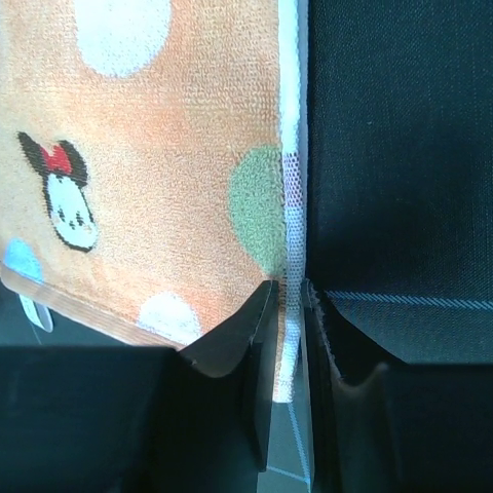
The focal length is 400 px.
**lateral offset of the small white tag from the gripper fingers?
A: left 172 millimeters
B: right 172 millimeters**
A

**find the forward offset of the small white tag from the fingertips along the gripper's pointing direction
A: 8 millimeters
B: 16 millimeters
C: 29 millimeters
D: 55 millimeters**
D

